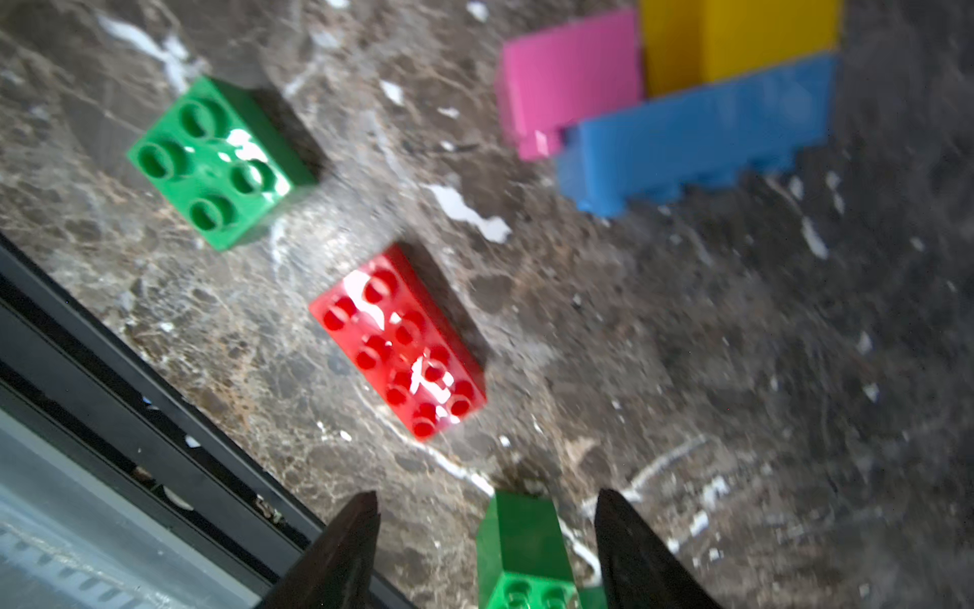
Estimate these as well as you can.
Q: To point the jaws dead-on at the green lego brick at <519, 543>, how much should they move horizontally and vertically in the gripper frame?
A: Right by 15 millimetres, then down by 59 millimetres
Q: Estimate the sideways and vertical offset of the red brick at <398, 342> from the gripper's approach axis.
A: Left by 29 millimetres, then up by 29 millimetres
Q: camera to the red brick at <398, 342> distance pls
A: 113 millimetres
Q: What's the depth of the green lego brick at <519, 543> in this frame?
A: 146 millimetres
